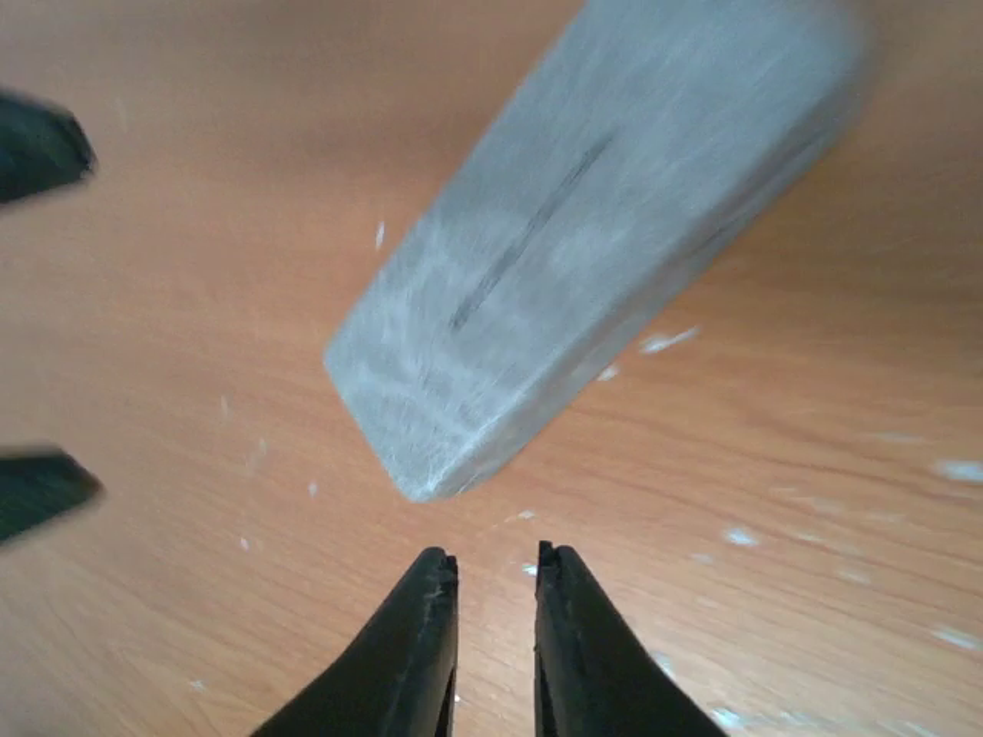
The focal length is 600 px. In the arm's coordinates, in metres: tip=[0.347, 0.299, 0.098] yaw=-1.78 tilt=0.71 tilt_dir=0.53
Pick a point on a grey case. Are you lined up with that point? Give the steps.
Grey case: at (667, 118)
Going straight down, the gripper lands at: (664, 480)
Offset right in the image ≈ 0.013 m
Offset up in the image ≈ 0.091 m
Image right, in the arm's axes = (cos(yaw), sin(yaw)) = (cos(-1.78), sin(-1.78)) = (-0.208, -0.978)
Image up, in the arm's axes = (-sin(yaw), cos(yaw)) = (0.978, -0.208)
Move = offset right × image right + offset up × image up = 0.013 × (-0.208, -0.978) + 0.091 × (0.978, -0.208) = (0.086, -0.032) m
Target = tip + move = (0.347, 0.299) + (0.086, -0.032) = (0.433, 0.267) m
Distance to move = √(0.086² + (-0.032)²) = 0.092 m
Lined up (within 0.02 m)? 0.092 ≥ 0.02, so no
